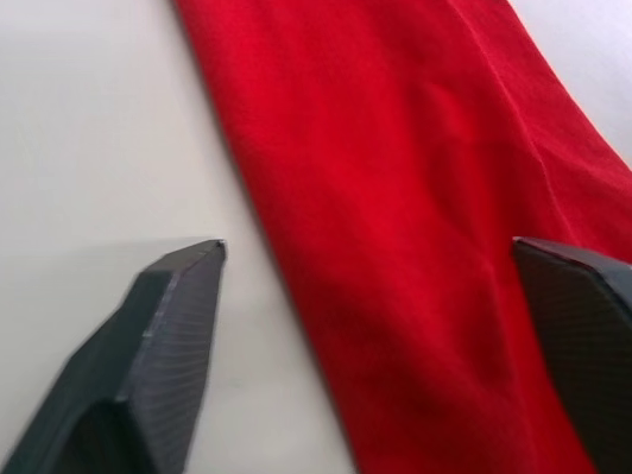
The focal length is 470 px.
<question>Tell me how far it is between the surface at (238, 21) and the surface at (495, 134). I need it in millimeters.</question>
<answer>Straight line: 81 mm.</answer>
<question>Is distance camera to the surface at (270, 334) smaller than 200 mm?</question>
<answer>yes</answer>
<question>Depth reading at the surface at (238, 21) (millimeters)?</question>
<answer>Close to 132 mm.</answer>
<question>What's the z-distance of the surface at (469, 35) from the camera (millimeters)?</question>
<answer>150 mm.</answer>
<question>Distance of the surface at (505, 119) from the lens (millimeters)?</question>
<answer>I'd say 134 mm.</answer>
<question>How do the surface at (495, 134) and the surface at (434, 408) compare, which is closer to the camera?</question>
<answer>The surface at (434, 408), by the look of it.</answer>
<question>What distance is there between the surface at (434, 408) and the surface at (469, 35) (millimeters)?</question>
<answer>~118 mm</answer>
